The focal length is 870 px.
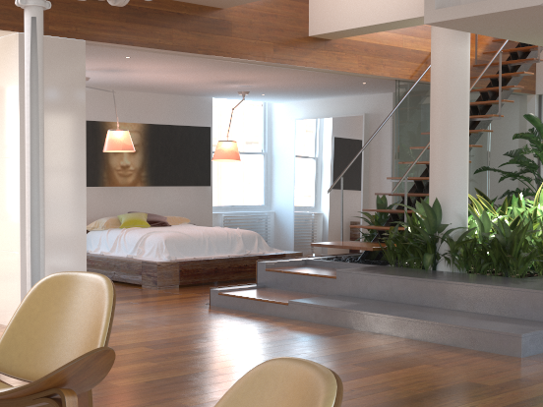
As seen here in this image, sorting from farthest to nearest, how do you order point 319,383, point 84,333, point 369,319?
point 369,319
point 84,333
point 319,383

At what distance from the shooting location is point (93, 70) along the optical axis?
9351 mm

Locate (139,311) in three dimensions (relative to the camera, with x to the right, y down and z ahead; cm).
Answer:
(-116, 95, 758)

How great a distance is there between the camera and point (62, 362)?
3.60 metres

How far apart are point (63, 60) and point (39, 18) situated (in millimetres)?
2028

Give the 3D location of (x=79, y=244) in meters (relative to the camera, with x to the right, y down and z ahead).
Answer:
(-1.54, 0.33, 6.90)

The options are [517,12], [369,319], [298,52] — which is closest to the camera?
[517,12]

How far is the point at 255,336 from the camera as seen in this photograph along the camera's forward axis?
641cm

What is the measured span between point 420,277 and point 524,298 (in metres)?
0.92

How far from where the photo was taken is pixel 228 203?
13.2 meters

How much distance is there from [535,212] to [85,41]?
4.31m

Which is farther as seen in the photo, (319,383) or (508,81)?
(508,81)

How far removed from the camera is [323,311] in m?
7.01

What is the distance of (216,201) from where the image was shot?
12997mm

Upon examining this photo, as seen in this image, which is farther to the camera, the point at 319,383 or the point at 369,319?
the point at 369,319

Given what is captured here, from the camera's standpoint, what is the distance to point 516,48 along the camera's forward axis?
10.4 m

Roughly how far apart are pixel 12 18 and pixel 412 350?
12.4 ft

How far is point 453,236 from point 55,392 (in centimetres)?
511

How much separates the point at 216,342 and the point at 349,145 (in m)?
6.73

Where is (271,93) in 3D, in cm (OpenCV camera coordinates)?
(-1, -151, 1209)

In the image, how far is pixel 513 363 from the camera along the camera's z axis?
5.62 m

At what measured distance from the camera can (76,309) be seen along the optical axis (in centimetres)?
372

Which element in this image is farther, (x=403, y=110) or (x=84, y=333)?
(x=403, y=110)
